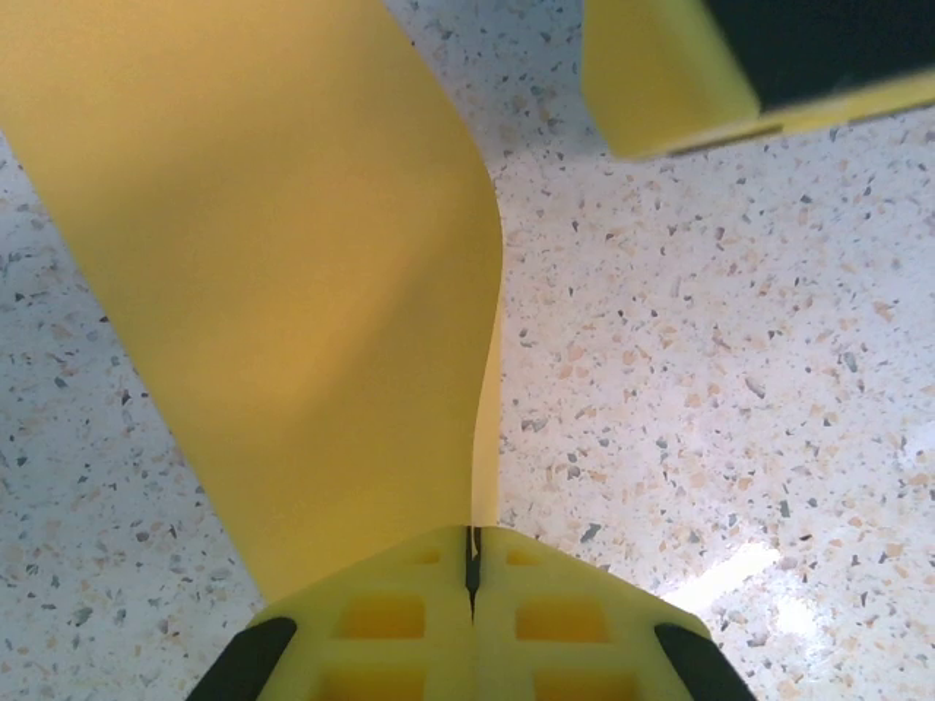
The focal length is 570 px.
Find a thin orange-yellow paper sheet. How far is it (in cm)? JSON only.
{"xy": [260, 181], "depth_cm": 13.8}
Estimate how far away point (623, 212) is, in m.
0.145
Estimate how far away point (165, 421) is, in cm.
13.1
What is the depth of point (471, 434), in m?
0.135
